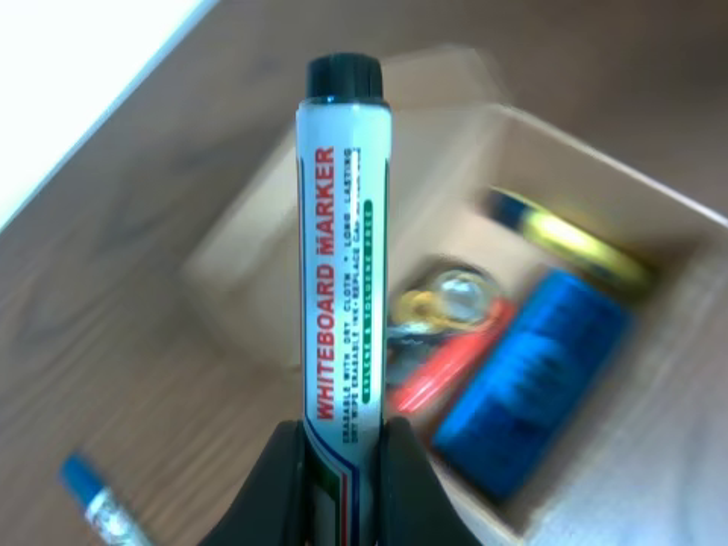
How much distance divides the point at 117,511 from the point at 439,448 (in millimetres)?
237

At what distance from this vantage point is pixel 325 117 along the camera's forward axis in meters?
0.071

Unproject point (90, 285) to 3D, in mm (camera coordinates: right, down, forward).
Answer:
(-233, 11, 402)

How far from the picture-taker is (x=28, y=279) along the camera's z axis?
0.412 m

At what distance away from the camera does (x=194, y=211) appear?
0.409 meters

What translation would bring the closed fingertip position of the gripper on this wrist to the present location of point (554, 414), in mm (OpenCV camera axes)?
(122, 52, 209)

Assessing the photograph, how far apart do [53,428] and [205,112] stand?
29.4 cm

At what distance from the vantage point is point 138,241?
0.408 meters

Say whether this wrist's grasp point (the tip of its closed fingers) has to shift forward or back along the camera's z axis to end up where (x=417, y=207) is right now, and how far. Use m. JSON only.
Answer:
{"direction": "forward", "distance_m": 0.193}

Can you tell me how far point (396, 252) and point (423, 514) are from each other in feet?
0.796

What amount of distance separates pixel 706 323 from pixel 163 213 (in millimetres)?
413

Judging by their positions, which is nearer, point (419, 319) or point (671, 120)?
point (419, 319)

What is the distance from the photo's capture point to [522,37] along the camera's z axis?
416mm

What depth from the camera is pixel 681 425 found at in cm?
31.9

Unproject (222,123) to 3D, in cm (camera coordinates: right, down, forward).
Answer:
(-12.7, -13.3, 43.1)

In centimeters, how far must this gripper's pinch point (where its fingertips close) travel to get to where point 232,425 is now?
28.5

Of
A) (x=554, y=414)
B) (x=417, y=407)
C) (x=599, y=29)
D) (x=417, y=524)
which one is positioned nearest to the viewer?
(x=417, y=524)

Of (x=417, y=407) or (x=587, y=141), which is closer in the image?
(x=417, y=407)

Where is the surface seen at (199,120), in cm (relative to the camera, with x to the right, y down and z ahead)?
(-14.9, -13.8, 43.5)

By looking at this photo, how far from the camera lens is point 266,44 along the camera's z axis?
44.9cm

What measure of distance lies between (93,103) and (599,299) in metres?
0.448

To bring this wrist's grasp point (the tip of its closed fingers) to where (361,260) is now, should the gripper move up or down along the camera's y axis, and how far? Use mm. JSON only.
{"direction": "up", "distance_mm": 36}

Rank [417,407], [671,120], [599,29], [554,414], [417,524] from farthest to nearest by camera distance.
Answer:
[599,29]
[671,120]
[417,407]
[554,414]
[417,524]

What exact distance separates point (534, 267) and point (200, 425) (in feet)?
0.881

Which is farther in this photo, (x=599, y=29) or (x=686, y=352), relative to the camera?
(x=599, y=29)

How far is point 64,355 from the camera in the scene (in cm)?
38.7

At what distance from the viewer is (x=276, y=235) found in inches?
15.47
